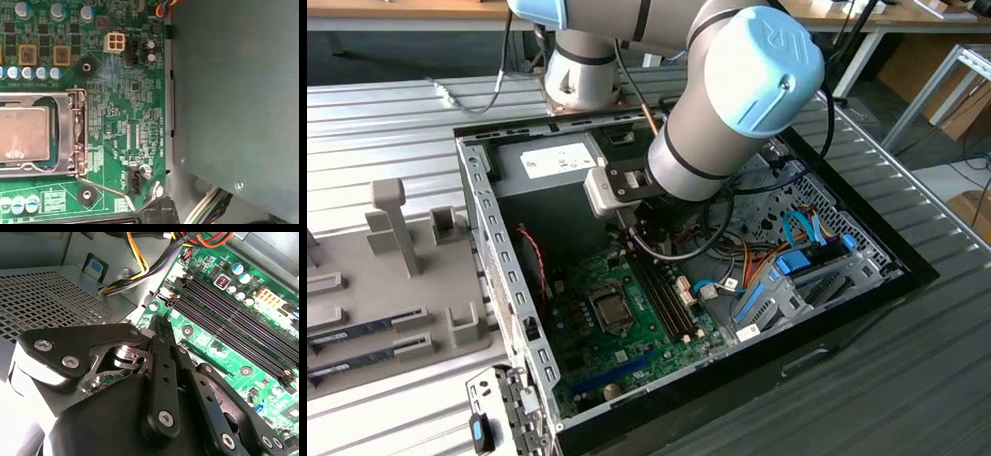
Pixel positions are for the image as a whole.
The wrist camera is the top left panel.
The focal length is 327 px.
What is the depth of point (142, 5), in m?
0.200
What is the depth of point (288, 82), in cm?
11.5
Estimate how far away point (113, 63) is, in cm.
19.7
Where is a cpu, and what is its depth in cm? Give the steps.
Location: (19, 132)
Edge pixels: (18, 107), (18, 163)
Size in pixels = 163 - 107 = 56 px
Real size ≈ 3.0 cm
Distance = focal length · real size / size in pixels = 327 · 3.0 / 56 = 17.5 cm
